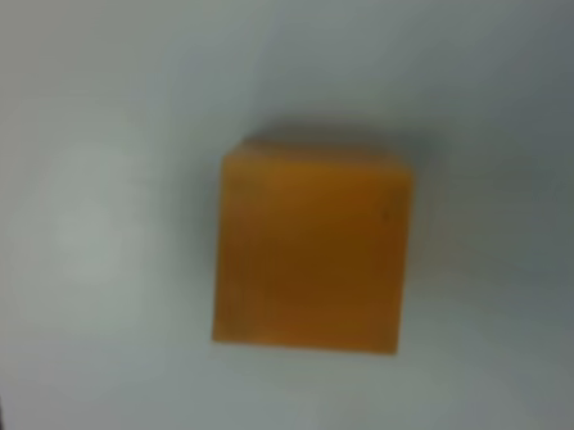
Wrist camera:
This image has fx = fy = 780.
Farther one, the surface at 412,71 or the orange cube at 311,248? the surface at 412,71
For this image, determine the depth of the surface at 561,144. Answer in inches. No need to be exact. 8 inches
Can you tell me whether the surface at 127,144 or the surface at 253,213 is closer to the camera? the surface at 253,213
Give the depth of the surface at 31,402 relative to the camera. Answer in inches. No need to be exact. 9 inches
